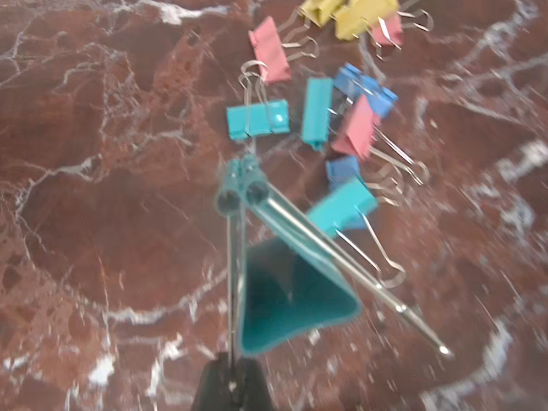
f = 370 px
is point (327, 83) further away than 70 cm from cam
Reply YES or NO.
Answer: NO.
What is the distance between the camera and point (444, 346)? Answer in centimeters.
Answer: The camera is 29.9 cm from point (444, 346).
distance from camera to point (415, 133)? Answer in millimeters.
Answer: 333 mm from the camera.
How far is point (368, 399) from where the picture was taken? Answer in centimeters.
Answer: Close to 28.6 cm.
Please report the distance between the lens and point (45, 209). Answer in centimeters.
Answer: I'd estimate 28.7 cm.
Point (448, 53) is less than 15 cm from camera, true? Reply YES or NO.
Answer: NO.
